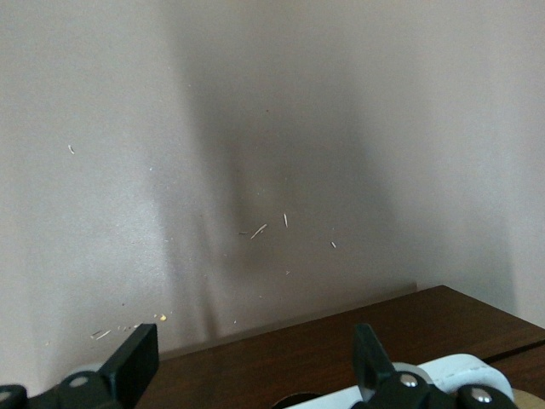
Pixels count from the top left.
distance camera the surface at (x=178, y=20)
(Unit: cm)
~24.5 cm

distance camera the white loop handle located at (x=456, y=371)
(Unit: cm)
~15.1 cm

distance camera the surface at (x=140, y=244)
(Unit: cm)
~24.9 cm

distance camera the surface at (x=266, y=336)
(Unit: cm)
~26.1 cm

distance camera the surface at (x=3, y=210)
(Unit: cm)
~23.0 cm

